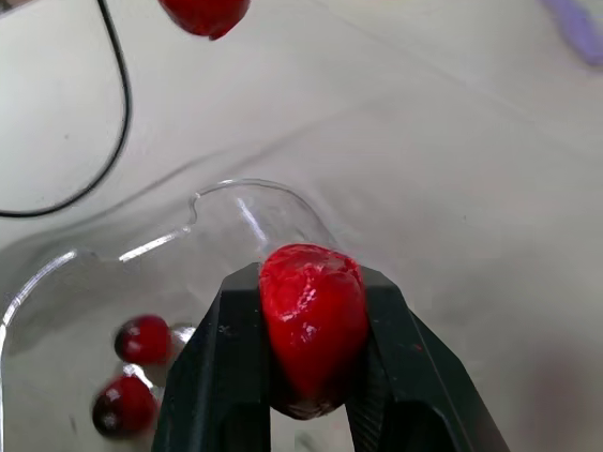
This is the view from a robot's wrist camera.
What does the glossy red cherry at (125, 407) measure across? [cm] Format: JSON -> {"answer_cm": 2.9}
